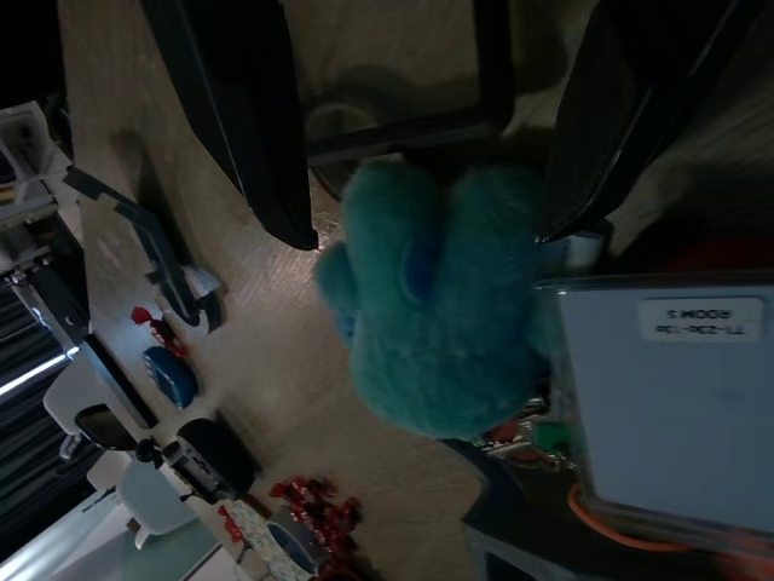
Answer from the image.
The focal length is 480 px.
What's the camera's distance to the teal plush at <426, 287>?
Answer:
128 millimetres
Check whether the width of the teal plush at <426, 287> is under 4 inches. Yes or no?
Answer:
Yes
